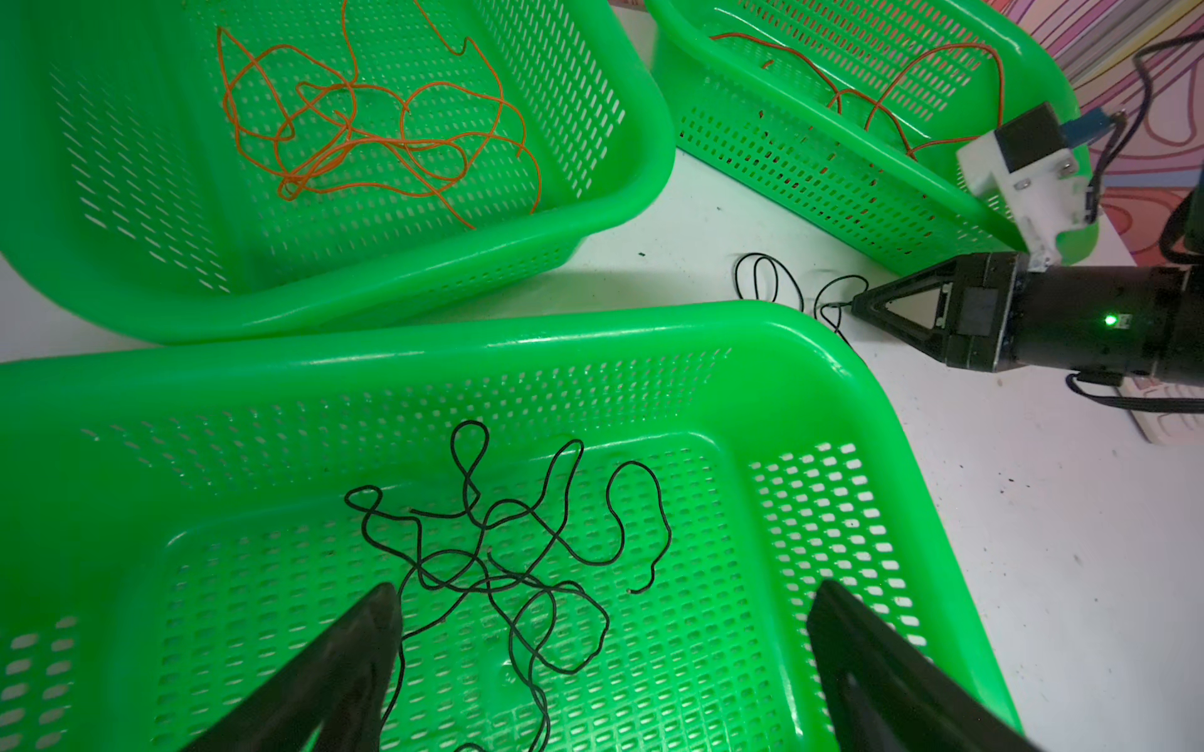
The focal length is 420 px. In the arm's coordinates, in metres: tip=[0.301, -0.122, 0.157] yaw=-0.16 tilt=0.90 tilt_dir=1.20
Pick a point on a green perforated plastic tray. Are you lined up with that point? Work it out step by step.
Green perforated plastic tray: pixel (754, 118)
Going straight down, the gripper lands at: (530, 585)
Error right in the picture ~ 0.131 m
Error up in the picture ~ 0.280 m
Picture right, in the arm's axes = (cos(yaw), sin(yaw)) = (cos(-0.16), sin(-0.16)) = (0.987, -0.159)
Picture up, in the arm's axes = (-sin(yaw), cos(yaw)) = (0.159, 0.987)
Move = error right * picture right + error up * picture up = 0.131 * (0.987, -0.159) + 0.280 * (0.159, 0.987) = (0.174, 0.256) m
Goal = tip + move = (0.301, -0.122) + (0.174, 0.256) = (0.475, 0.134) m
Length of the move = sqrt(0.174**2 + 0.256**2) = 0.310 m
Lined up (within 0.02 m)? 0.310 >= 0.02, so no
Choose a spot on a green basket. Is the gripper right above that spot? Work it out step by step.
Green basket: pixel (185, 554)
Going straight down, the gripper lands at: (530, 585)
Error right in the picture ~ -0.151 m
Error up in the picture ~ 0.014 m
Picture right, in the arm's axes = (cos(yaw), sin(yaw)) = (cos(-0.16), sin(-0.16)) = (0.987, -0.159)
Picture up, in the arm's axes = (-sin(yaw), cos(yaw)) = (0.159, 0.987)
Move = error right * picture right + error up * picture up = -0.151 * (0.987, -0.159) + 0.014 * (0.159, 0.987) = (-0.147, 0.038) m
Goal = tip + move = (0.301, -0.122) + (-0.147, 0.038) = (0.154, -0.084) m
Length of the move = sqrt((-0.147)**2 + 0.038**2) = 0.152 m
Lined up (within 0.02 m)? 0.152 >= 0.02, so no
